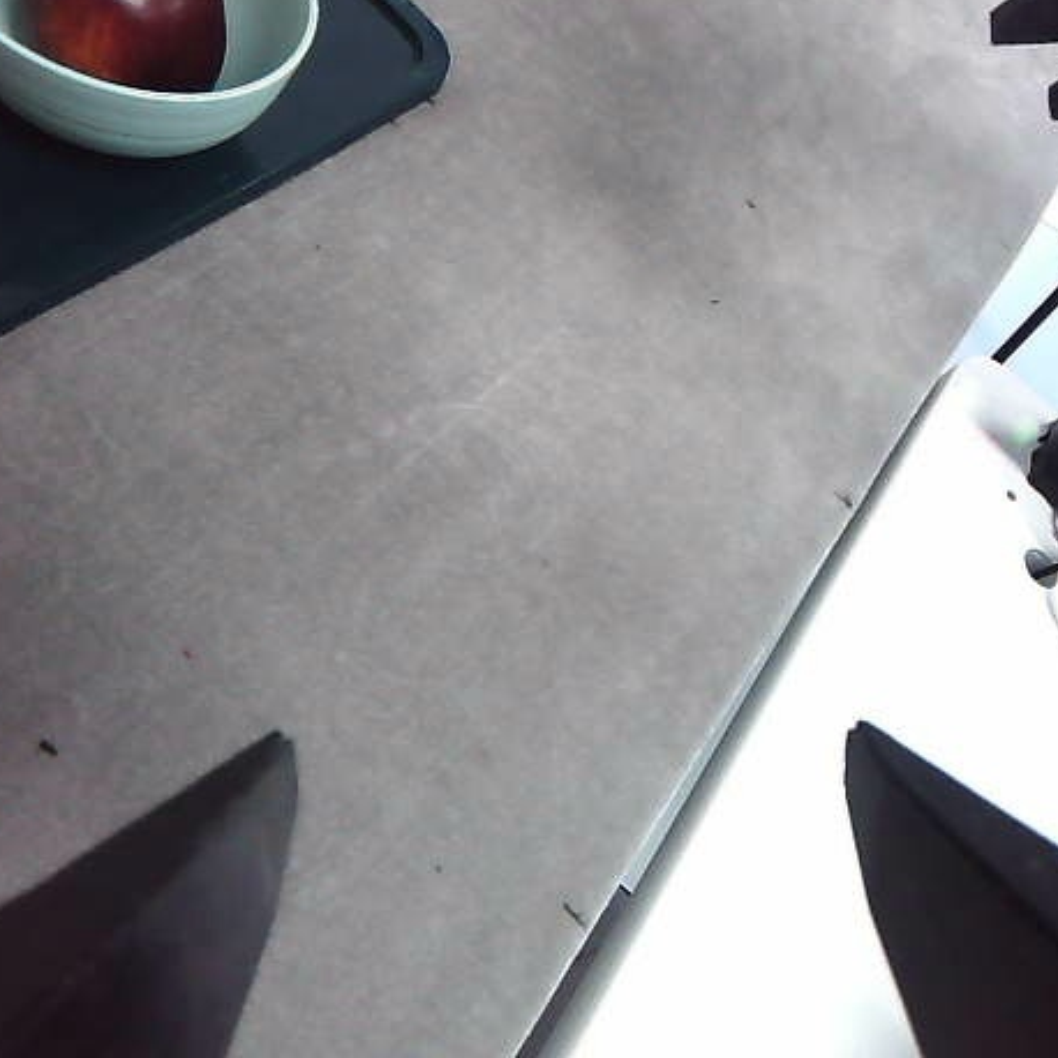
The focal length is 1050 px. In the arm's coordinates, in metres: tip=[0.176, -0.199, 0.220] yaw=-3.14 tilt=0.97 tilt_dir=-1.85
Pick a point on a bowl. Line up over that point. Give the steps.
Bowl: pixel (220, 112)
Where the gripper would land: (291, 986)
Gap right in the picture ≈ -0.068 m
Gap up in the picture ≈ 0.244 m
Picture right, in the arm's axes = (cos(yaw), sin(yaw)) = (cos(-3.14), sin(-3.14)) = (-1.000, -0.002)
Picture up, in the arm's axes = (-sin(yaw), cos(yaw)) = (0.002, -1.000)
Move = gap right · picture right + gap up · picture up = -0.068 · (-1.000, -0.002) + 0.244 · (0.002, -1.000) = (0.068, -0.244) m
Target = tip + move = (0.176, -0.199) + (0.068, -0.244) = (0.244, -0.443) m
Length of the move = √(0.068² + (-0.244)²) = 0.253 m
Lined up before moving (within 0.02 m)? 0.253 ≥ 0.02, so no
